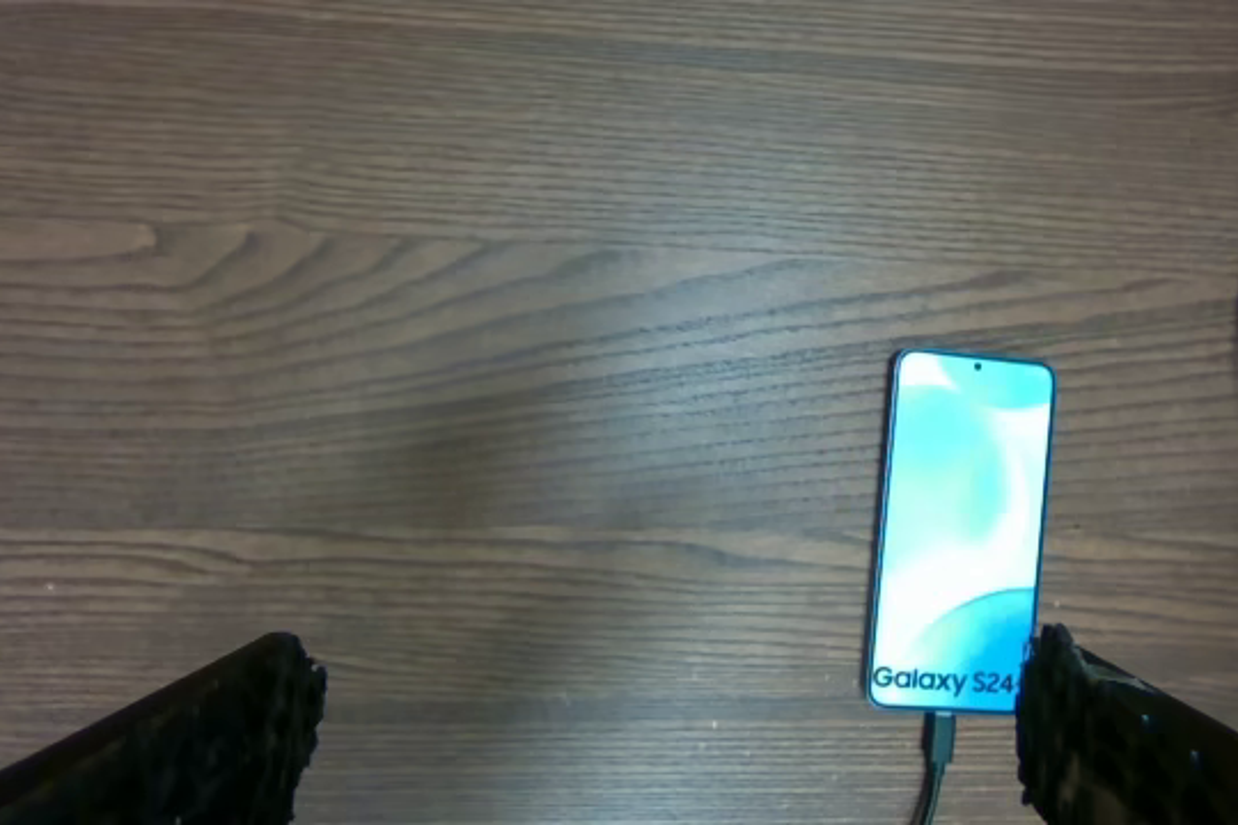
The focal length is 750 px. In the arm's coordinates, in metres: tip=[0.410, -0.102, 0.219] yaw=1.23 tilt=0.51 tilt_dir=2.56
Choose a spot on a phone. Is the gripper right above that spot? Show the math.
Phone: at (964, 491)
Where the gripper would land: (607, 510)
Offset right in the image ≈ 0.157 m
Offset up in the image ≈ 0.009 m
Image right, in the arm's axes = (cos(yaw), sin(yaw)) = (cos(1.23), sin(1.23)) = (0.334, 0.942)
Image up, in the arm's axes = (-sin(yaw), cos(yaw)) = (-0.942, 0.334)
Move = offset right × image right + offset up × image up = 0.157 × (0.334, 0.942) + 0.009 × (-0.942, 0.334) = (0.044, 0.151) m
Goal = tip + move = (0.410, -0.102) + (0.044, 0.151) = (0.454, 0.049) m
Distance to move = √(0.044² + 0.151²) = 0.157 m
Lined up (within 0.02 m)? 0.157 ≥ 0.02, so no
